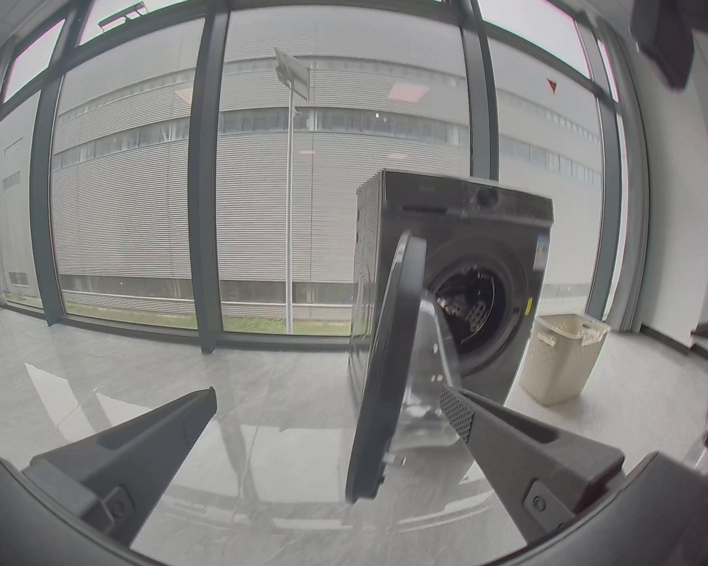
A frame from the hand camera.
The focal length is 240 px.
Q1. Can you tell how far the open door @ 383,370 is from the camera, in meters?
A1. 0.220 meters.

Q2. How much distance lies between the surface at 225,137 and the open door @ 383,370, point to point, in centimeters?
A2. 133.1 centimeters.

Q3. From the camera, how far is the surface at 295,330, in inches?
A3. 53.0 inches.

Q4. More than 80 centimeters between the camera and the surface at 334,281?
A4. Yes.

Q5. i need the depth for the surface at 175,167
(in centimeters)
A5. 96.5 centimeters.

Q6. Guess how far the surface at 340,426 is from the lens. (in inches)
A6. 31.5 inches.

